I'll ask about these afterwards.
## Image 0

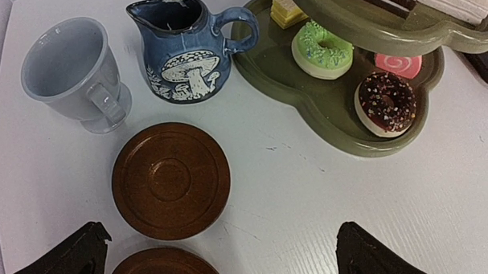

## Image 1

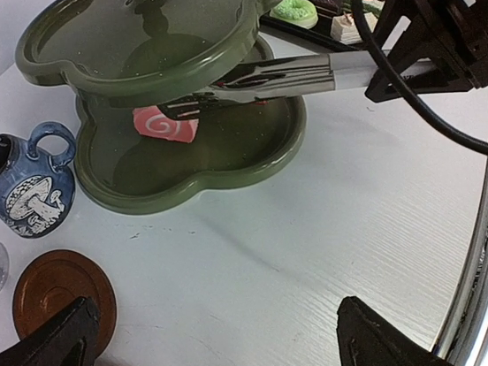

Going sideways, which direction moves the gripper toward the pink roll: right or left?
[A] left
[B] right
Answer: [A]
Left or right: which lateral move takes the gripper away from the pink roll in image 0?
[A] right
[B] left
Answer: [B]
